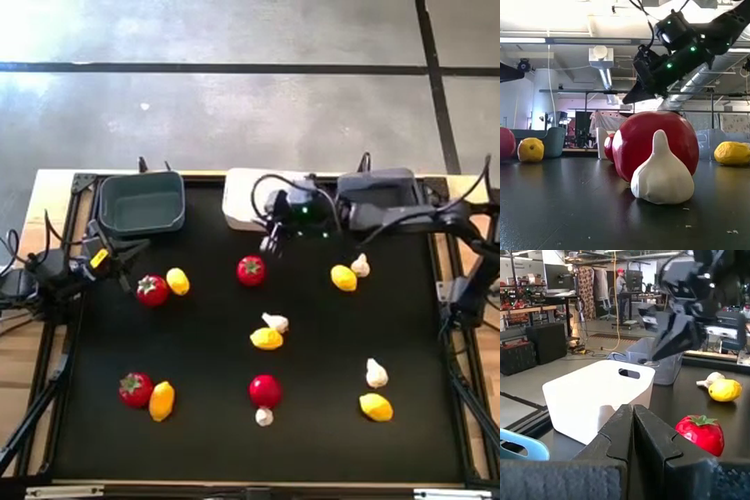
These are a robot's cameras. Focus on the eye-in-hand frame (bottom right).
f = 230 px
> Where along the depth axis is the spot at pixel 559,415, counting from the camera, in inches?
14.2
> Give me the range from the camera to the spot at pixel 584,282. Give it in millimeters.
4682
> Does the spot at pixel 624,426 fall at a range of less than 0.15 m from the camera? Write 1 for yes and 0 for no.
1
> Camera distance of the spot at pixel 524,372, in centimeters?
322.6
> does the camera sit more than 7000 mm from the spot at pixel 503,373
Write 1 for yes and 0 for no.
0
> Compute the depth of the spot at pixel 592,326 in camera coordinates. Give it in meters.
5.008
